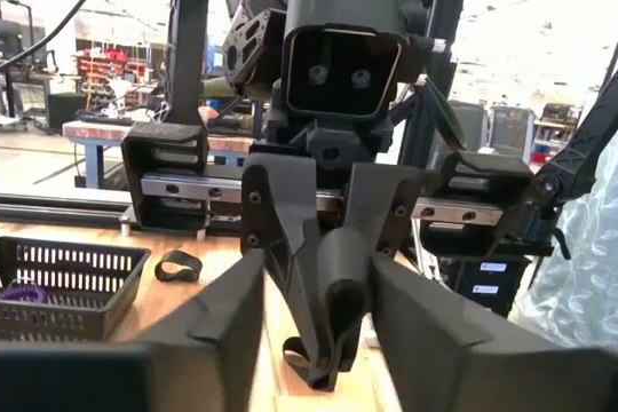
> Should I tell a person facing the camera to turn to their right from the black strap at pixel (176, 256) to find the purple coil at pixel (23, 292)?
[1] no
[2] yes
[2]
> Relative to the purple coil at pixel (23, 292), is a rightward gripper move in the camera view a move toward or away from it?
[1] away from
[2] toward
[1]
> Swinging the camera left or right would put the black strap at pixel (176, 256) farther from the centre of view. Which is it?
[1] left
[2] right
[2]
